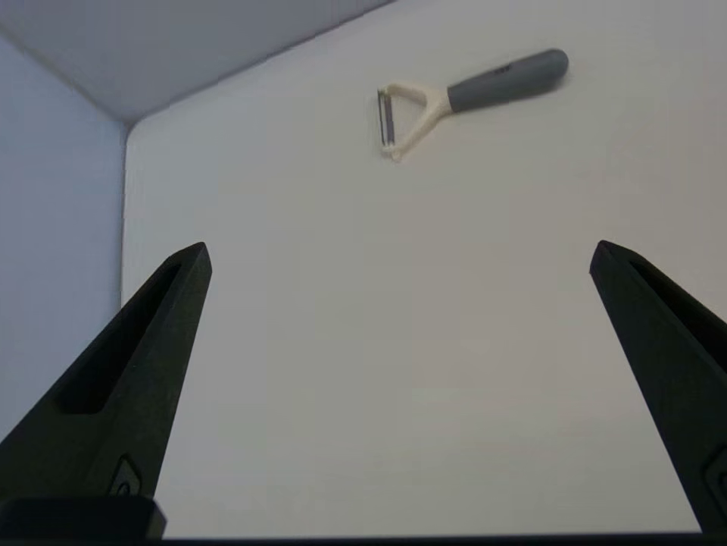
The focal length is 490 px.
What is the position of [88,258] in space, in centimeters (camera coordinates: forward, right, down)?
(42.3, -23.7, -1.3)

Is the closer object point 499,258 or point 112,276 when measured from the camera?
point 499,258

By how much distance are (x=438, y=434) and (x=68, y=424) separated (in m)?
0.259

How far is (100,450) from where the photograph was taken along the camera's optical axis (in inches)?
2.62

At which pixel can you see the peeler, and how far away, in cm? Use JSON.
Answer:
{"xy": [461, 95], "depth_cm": 36.3}

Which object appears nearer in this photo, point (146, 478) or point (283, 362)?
point (146, 478)

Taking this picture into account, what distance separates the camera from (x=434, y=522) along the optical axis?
28.4 centimetres

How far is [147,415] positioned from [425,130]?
0.339 metres

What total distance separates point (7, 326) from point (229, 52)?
0.300 m

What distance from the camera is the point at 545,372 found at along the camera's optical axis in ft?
0.958

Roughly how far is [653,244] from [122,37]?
454mm

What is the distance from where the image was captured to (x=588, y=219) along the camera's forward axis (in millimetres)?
315

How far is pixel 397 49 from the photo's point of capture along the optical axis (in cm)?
42.2

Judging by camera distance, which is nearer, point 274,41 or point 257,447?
point 257,447

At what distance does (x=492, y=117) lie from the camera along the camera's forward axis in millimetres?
366

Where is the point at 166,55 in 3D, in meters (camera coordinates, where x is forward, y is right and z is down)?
(0.456, -0.182, -0.201)

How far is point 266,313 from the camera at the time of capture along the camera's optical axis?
1.225 ft

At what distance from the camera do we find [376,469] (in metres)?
0.306
